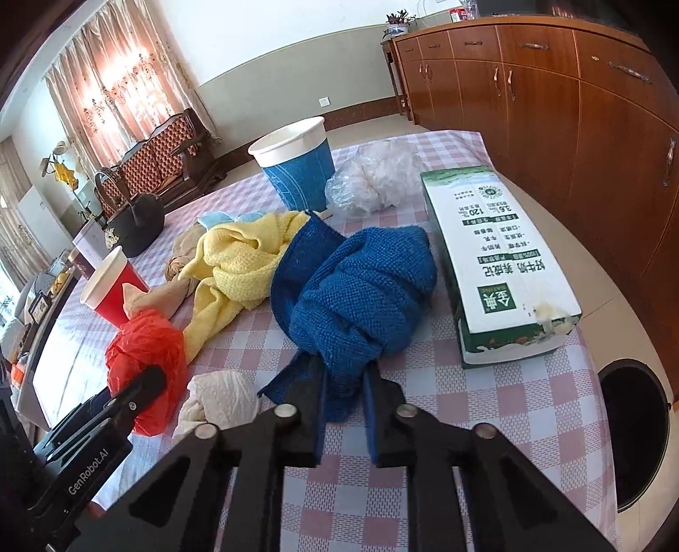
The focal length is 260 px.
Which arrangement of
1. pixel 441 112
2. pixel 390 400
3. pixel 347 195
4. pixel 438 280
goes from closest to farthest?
pixel 390 400 < pixel 438 280 < pixel 347 195 < pixel 441 112

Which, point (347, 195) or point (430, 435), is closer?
point (430, 435)

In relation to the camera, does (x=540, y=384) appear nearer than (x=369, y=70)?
Yes

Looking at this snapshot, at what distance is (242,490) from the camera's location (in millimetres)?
45

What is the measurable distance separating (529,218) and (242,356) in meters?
0.190

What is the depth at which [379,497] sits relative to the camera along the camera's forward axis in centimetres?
8.5

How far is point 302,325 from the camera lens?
0.387 ft

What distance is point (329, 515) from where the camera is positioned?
84 millimetres

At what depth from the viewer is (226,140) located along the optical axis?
6.834 feet

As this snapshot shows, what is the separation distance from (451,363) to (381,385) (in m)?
0.045

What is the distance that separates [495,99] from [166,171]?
8.746ft

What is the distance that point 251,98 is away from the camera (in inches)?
71.21

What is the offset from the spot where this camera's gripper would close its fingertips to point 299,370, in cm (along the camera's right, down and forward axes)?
(-2.4, 0.4, 0.1)

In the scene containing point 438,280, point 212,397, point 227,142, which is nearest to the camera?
point 212,397

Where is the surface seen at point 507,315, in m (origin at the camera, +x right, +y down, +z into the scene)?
(0.062, 0.009, 0.084)

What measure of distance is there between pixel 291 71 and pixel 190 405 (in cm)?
258.7

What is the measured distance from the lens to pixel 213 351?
0.168 meters

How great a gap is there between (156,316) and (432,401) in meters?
0.189

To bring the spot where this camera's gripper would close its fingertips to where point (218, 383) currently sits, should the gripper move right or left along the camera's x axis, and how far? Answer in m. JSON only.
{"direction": "left", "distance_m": 0.065}

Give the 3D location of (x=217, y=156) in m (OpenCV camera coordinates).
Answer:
(-1.268, -1.383, 2.164)

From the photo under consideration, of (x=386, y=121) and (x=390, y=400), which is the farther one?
(x=386, y=121)

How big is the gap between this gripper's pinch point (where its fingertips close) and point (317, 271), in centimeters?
4.9

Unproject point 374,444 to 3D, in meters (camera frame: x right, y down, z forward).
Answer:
(0.009, 0.044, 0.067)

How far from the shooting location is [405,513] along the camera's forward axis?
0.077 m

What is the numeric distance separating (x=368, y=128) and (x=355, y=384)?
7.683 ft

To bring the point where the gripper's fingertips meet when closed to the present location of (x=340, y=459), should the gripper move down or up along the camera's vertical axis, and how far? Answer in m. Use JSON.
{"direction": "down", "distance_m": 0.040}

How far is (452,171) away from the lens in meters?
0.154
